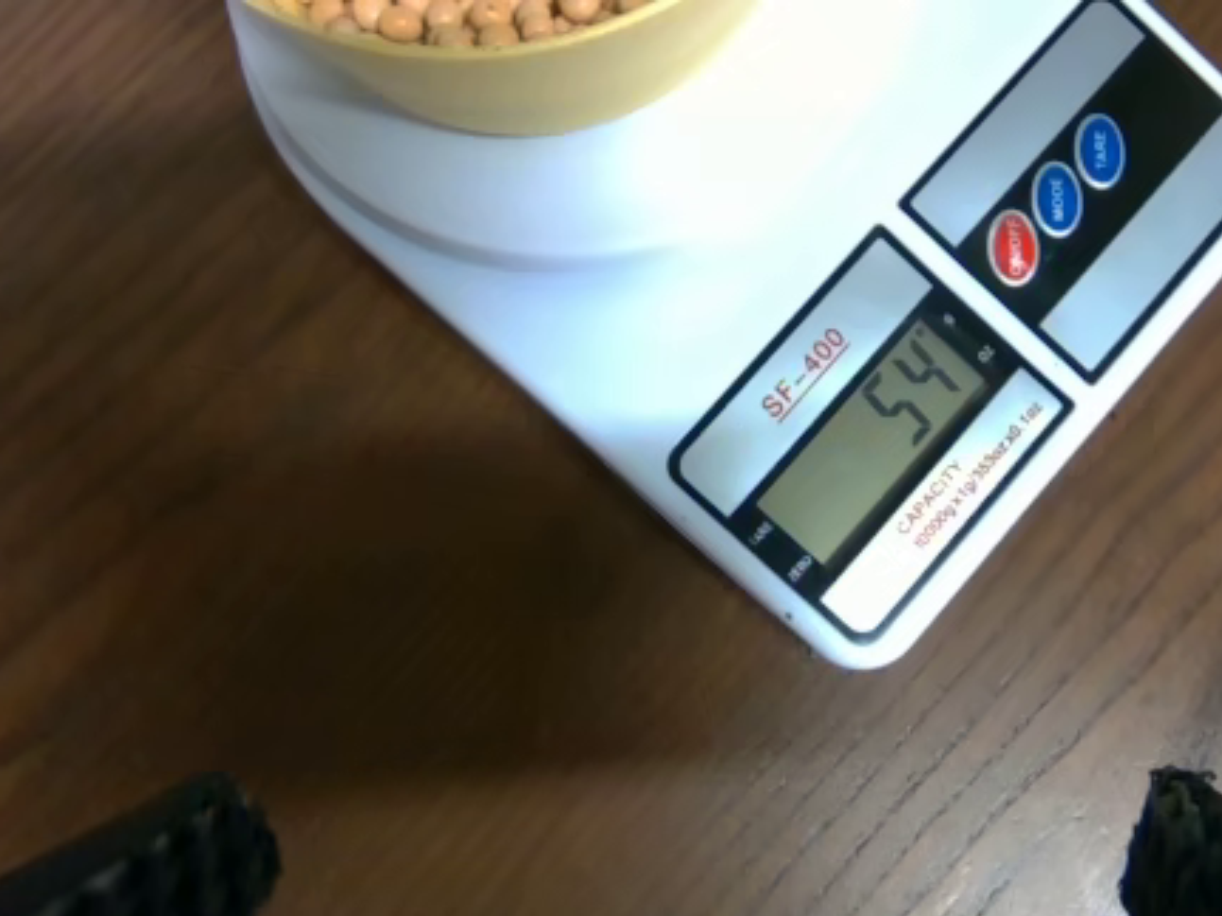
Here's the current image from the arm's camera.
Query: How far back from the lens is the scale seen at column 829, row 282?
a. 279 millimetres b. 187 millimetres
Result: b
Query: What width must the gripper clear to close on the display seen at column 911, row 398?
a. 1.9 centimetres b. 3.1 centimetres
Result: a
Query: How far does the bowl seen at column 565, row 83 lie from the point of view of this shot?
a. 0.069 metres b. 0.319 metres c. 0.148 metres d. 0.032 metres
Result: c
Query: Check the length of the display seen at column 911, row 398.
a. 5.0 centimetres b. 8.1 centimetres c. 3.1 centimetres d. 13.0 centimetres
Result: a
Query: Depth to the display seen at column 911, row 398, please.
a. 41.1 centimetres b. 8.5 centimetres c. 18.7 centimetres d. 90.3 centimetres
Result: c
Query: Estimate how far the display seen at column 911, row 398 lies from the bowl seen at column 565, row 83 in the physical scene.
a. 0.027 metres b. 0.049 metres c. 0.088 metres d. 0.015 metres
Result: c
